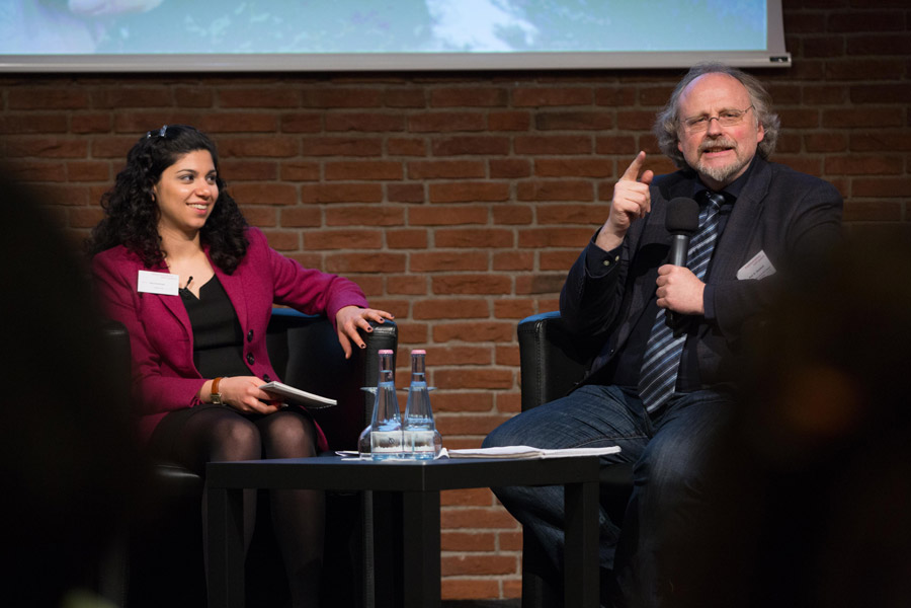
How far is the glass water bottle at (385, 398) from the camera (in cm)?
752.7
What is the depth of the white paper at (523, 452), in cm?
741.5
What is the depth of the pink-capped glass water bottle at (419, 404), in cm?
749.7
